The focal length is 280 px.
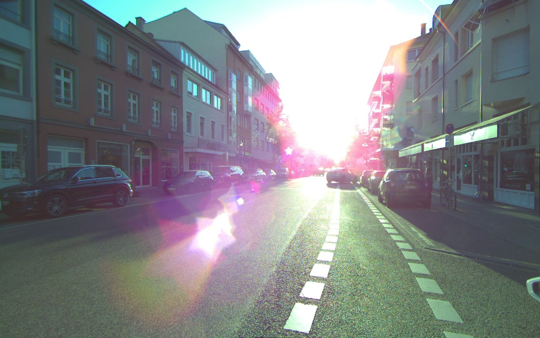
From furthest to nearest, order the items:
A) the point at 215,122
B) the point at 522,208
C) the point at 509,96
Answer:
the point at 215,122 > the point at 509,96 > the point at 522,208

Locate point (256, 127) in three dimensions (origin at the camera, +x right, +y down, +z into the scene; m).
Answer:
(-2.52, -6.95, 46.04)

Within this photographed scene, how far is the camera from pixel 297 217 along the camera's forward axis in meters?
8.09

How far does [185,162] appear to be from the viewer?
24649mm

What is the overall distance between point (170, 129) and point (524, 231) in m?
21.7

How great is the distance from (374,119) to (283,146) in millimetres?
21622

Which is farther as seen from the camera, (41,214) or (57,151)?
(57,151)

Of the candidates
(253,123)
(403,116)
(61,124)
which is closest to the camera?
(61,124)

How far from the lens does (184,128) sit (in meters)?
24.6

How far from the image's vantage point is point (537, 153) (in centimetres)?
941

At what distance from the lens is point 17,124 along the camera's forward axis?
1186 cm

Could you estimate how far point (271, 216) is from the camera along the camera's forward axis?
27.1ft

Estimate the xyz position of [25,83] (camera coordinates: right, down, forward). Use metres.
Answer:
(-10.81, -3.69, 12.13)

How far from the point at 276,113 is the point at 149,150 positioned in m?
23.8

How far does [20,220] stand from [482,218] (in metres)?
13.7

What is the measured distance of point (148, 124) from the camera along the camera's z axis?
1991 cm

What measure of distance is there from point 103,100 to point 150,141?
402 cm

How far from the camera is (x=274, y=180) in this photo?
28091 millimetres

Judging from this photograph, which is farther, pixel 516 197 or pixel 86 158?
pixel 86 158

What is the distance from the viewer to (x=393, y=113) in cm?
3518

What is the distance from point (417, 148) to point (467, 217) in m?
11.8

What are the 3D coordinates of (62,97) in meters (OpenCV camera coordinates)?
(-10.58, -3.54, 13.94)

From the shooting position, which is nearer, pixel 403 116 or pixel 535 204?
pixel 535 204
